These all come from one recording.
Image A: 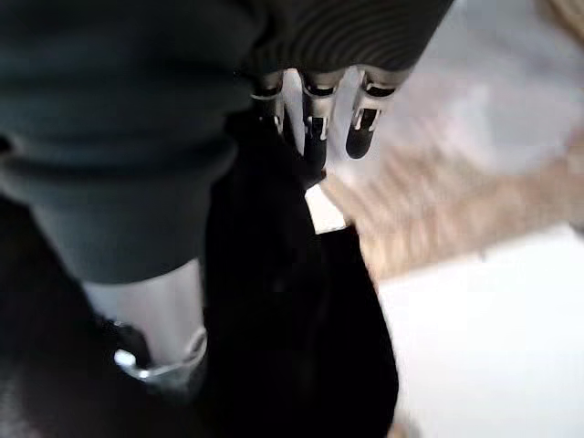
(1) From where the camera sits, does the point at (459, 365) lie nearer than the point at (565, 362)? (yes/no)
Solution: no
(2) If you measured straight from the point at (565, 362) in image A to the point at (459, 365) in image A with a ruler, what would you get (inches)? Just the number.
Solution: 7.9
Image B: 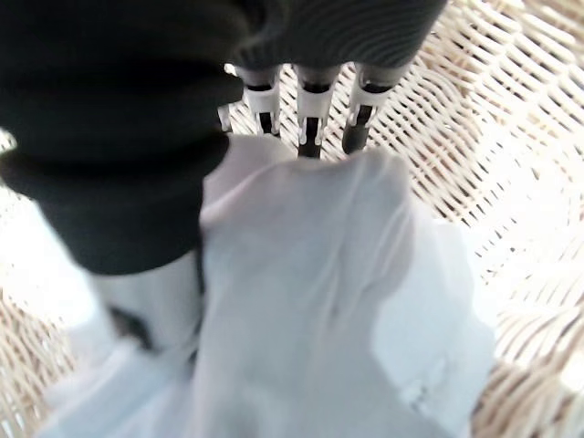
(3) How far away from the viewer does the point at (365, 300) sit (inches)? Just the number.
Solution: 3.8
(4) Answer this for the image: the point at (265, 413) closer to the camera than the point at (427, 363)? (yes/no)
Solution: yes
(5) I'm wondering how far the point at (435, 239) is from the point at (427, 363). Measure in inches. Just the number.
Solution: 1.9
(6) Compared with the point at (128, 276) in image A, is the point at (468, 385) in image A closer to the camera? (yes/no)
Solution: no
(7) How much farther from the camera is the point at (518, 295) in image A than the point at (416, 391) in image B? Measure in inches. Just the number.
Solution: 17.5
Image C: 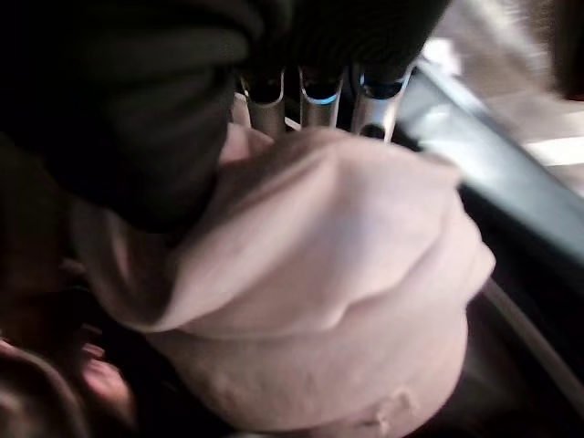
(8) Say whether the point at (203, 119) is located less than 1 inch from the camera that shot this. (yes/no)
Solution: no
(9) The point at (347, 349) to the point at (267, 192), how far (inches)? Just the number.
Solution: 1.9
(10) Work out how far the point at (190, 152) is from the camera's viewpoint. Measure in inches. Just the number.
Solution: 2.5
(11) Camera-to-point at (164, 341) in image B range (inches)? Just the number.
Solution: 3.4
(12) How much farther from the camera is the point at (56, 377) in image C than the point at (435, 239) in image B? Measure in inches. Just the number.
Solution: 1.0
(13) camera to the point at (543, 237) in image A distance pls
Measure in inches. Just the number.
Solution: 19.3
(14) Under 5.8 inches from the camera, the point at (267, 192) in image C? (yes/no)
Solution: yes
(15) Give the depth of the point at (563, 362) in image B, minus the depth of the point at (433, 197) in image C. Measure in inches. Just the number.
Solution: 1.2
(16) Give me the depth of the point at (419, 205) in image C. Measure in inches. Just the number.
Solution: 3.3
